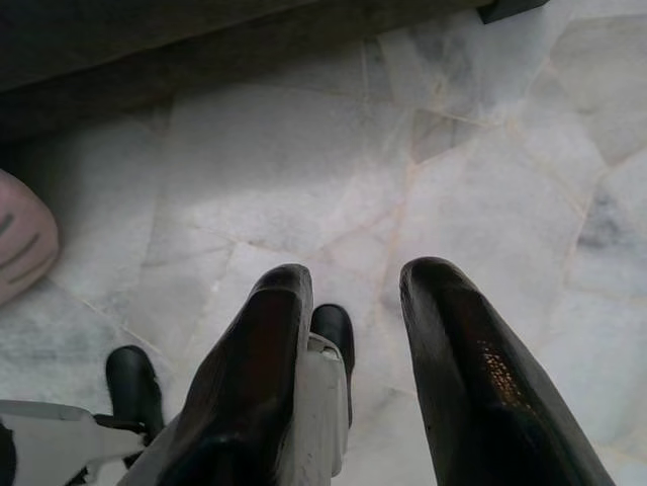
the pink pillow at (19, 249) distance to camera: 21.5 inches
the spot at pixel (412, 198) distance to camera: 26.0 inches
the spot at pixel (363, 181) distance to camera: 26.2 inches
the spot at pixel (326, 207) depth: 26.0 inches
